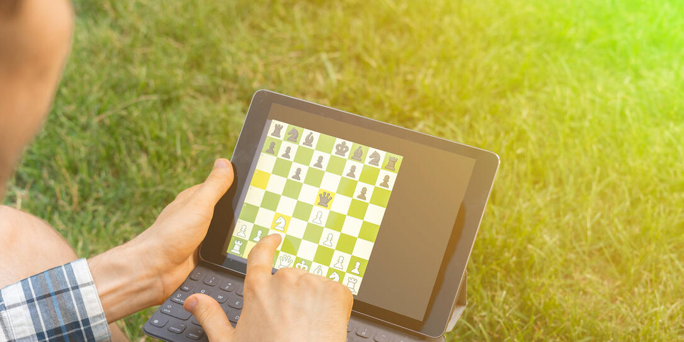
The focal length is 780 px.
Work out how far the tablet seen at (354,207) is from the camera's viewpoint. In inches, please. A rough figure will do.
30 inches
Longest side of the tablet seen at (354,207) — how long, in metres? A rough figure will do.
0.25 metres
